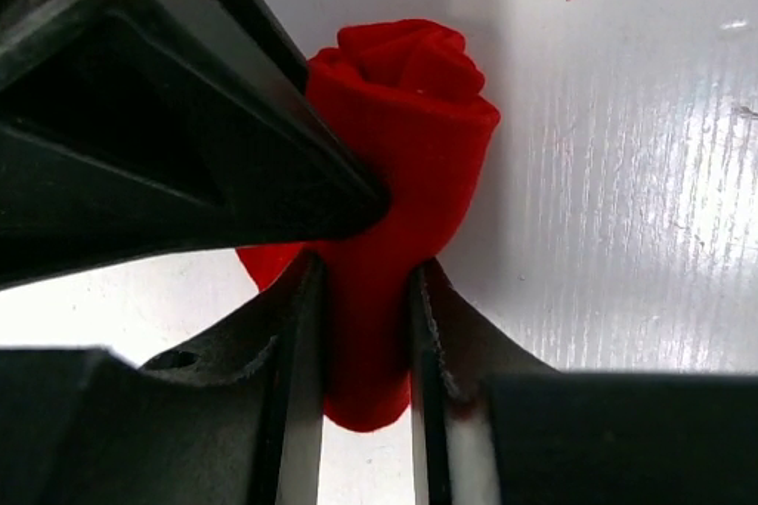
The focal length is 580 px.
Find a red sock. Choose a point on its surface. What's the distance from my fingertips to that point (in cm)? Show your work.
Where the fingertips would meet: at (375, 257), depth ≈ 14.9 cm
Red sock: at (398, 84), depth ≈ 12.1 cm
Forward = object depth - fingertip depth = 12.1 - 14.9 = -2.8 cm
Right of the fingertips ≈ 0.6 cm
Down from the fingertips ≈ -3.9 cm
Distance = √(forward² + right² + down²) = √((-2.8)² + 0.6² + (-3.9)²) = 4.8 cm
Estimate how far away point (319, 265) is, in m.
0.125
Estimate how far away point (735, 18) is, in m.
0.128
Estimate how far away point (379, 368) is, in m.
0.128
